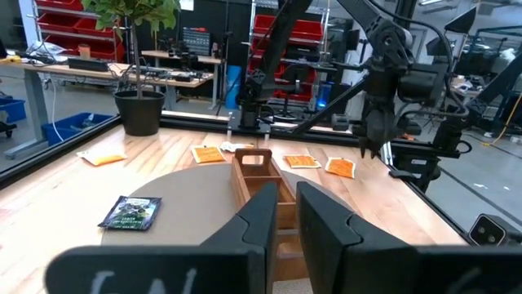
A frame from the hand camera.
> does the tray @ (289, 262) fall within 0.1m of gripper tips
No
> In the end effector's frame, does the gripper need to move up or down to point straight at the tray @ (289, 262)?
Down
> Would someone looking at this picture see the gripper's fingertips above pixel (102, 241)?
Yes
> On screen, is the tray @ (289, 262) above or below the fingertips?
Below
